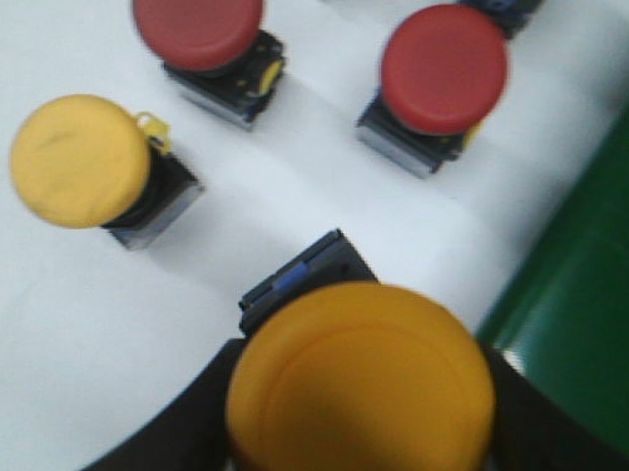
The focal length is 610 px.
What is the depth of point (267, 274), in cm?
24.7
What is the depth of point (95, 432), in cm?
23.9
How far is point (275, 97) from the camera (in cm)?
25.2
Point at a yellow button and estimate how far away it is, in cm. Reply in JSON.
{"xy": [80, 159], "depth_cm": 17.3}
